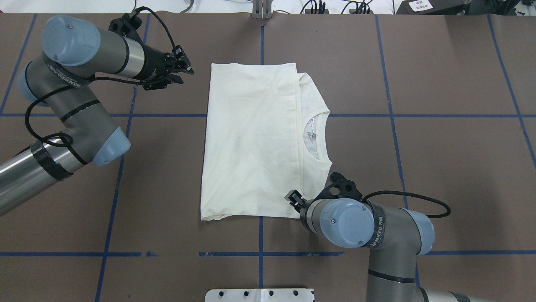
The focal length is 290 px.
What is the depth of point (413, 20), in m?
1.033
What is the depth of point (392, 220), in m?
0.488
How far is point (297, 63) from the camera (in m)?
0.969
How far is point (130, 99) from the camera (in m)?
0.911
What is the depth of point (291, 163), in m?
0.838
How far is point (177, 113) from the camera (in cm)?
89.8
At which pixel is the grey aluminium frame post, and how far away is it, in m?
(261, 9), 0.994 m
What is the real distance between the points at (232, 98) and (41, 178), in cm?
52.9
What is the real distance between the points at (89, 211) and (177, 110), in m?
0.369
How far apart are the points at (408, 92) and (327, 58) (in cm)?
28.0
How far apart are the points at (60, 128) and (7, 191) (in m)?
0.458
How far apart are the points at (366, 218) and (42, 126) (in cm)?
94.6
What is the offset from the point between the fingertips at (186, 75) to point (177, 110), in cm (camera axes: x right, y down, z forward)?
-6.5, 7.1, 13.6
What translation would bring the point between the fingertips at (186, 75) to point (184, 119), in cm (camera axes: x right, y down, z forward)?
-4.4, 10.0, 12.8
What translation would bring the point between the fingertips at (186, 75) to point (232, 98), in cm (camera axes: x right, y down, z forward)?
10.2, 3.4, 13.8
